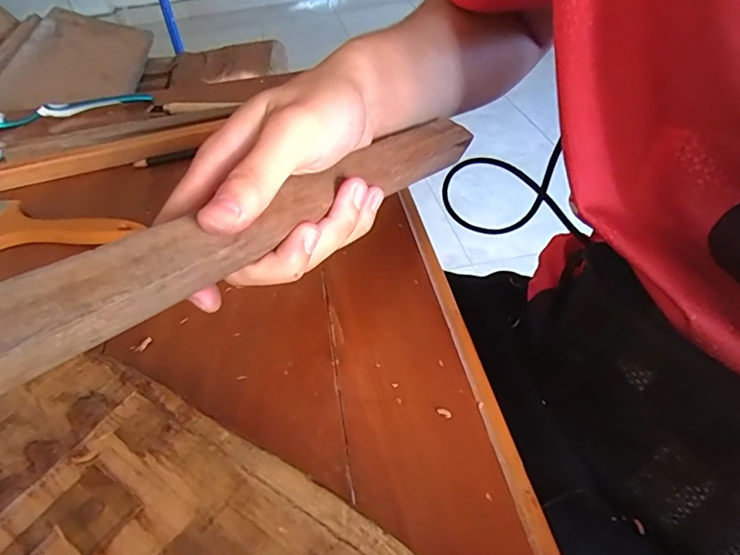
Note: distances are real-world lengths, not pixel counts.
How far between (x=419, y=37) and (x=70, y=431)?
0.966 ft

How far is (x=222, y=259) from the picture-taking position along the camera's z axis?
7.64 inches

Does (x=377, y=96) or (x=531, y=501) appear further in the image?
(x=377, y=96)

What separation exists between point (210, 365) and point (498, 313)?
0.242 metres

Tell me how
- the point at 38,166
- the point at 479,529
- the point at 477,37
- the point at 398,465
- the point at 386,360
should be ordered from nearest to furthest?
the point at 479,529
the point at 398,465
the point at 386,360
the point at 477,37
the point at 38,166

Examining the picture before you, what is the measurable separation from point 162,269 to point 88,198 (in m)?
0.284

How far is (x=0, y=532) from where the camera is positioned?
16.3 cm

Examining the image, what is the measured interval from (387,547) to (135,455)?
10.1cm

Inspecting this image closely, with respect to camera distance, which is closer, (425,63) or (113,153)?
(425,63)

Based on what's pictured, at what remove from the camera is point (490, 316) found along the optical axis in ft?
1.329

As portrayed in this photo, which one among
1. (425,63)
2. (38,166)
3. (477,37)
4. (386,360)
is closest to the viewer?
(386,360)

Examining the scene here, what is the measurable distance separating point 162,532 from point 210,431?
0.038 metres

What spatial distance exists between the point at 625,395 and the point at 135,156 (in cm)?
42.6

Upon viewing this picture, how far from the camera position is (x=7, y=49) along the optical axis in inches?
45.97

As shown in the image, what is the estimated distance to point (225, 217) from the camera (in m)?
0.189

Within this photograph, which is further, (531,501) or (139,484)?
(531,501)

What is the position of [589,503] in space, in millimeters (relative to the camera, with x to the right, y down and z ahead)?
(129, 134, 296)

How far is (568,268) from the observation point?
0.389m

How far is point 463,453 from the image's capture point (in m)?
0.221

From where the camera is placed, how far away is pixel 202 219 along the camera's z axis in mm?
185

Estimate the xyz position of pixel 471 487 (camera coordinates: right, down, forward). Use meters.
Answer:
(0.043, 0.090, 0.209)

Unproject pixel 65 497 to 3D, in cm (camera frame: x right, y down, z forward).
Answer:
(-11.2, 8.1, 17.0)

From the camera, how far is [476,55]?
0.355 m
